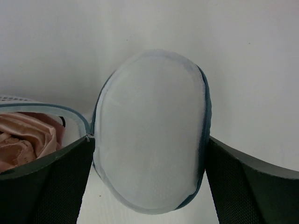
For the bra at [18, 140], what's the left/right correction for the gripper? Left by 15.5 cm.
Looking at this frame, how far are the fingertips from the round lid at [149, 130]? Approx. 1.6 cm.
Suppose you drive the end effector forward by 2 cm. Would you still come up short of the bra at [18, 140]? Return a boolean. True
